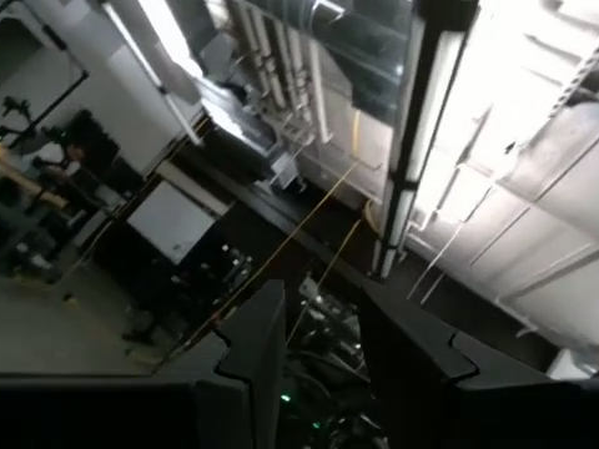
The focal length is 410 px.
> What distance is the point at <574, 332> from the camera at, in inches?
163.6 in
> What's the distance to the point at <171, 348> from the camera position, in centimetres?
474.8 cm
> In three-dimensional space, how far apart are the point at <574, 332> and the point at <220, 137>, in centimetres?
479.6 cm
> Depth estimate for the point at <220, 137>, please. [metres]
5.680 m
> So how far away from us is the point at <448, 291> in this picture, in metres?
4.951 m
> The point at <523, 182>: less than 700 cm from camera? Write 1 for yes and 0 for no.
1
